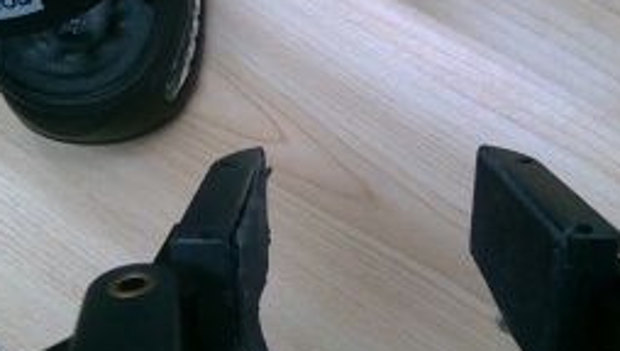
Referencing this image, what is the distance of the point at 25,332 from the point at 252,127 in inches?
4.34

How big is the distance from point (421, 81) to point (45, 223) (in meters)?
0.153

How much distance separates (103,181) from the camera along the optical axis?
20.4 centimetres

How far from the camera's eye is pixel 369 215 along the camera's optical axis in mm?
200

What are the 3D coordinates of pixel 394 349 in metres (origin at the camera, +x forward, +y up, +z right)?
(0.193, -0.063, 0.030)

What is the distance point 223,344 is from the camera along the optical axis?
76 millimetres

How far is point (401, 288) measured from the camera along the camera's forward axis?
0.644 feet

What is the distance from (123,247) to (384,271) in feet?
0.318

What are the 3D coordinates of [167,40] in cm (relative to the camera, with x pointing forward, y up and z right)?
(18.3, 4.7, -4.9)

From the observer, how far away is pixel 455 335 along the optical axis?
19.3cm

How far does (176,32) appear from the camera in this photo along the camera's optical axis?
0.187m

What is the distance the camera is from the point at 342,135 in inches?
8.06

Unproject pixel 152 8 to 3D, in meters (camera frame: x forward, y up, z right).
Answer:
(0.182, 0.058, -0.054)

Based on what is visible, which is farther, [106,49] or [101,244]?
[101,244]

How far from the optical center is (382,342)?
194 millimetres

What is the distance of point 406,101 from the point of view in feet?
0.677

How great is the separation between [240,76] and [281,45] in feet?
0.069

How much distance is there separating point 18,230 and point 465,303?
0.168 metres

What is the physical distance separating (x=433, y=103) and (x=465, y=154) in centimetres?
2.3

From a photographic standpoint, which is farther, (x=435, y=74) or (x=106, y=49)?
(x=435, y=74)
